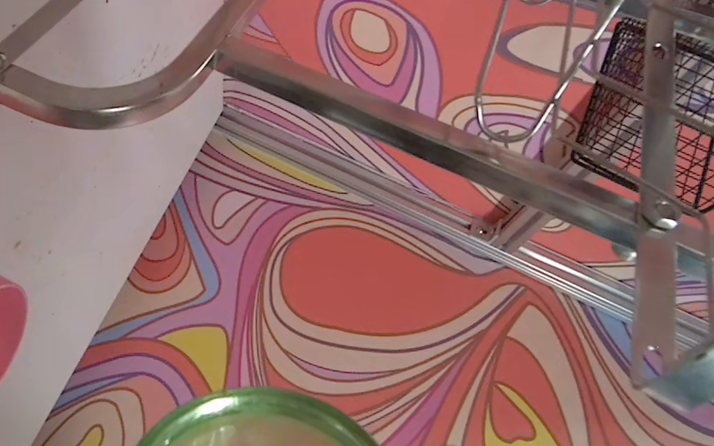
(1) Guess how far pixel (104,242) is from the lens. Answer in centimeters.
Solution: 60.9 cm
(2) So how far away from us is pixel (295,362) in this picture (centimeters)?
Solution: 81.6 cm
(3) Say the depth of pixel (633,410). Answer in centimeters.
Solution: 90.2 cm
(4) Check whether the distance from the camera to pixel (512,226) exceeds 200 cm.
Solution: no
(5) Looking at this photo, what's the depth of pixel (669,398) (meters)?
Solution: 0.197 m
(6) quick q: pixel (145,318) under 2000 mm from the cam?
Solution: yes
